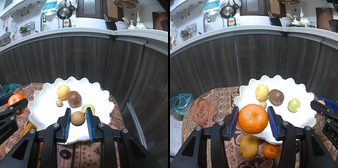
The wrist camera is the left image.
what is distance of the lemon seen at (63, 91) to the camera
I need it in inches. ~11.9 in
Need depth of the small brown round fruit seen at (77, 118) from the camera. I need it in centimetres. ~9.8 cm
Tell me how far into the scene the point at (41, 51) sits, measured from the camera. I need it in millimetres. ~610 mm
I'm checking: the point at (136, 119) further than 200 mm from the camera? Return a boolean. True
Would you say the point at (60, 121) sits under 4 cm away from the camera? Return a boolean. False
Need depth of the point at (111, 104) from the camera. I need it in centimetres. ~23.4 cm
